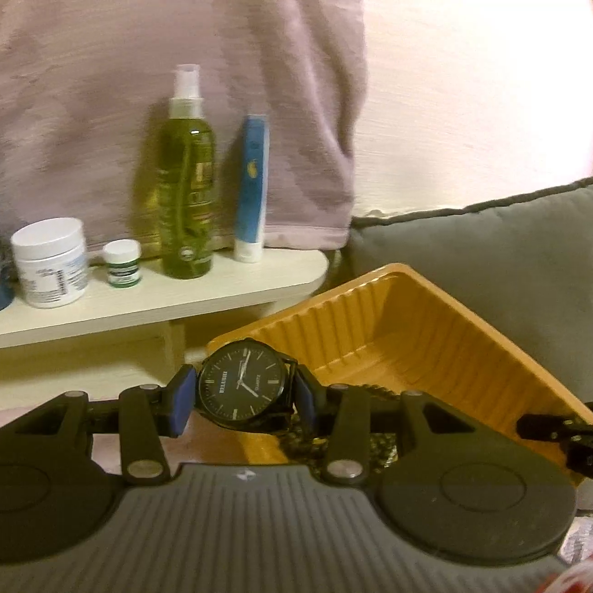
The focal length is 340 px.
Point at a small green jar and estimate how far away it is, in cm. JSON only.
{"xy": [123, 263], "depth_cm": 26.6}
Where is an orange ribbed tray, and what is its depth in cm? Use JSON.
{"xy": [428, 329], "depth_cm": 27.5}
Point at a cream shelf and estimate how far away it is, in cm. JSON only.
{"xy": [108, 314], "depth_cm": 24.1}
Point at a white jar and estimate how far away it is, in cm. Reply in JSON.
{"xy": [51, 262], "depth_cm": 22.4}
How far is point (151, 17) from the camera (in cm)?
20.5
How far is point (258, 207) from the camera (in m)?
0.299
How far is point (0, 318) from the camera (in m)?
0.224
